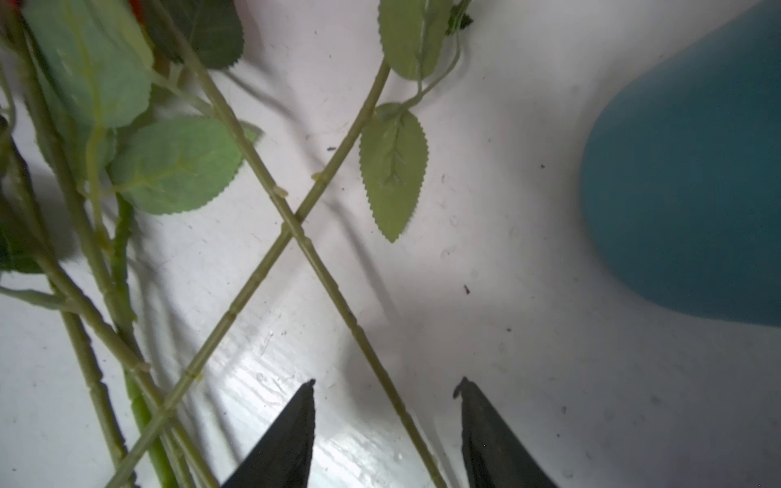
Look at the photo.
If this photo were flipped top-to-bottom, which side of the teal cylinder vase at (681, 173) would the stem at (107, 417) be on: left or right?
=> left
If a bug swapped left and right in a detector, which object would it wrongly call the left one, the stem at (107, 417) or the teal cylinder vase at (681, 173)?
=> the teal cylinder vase
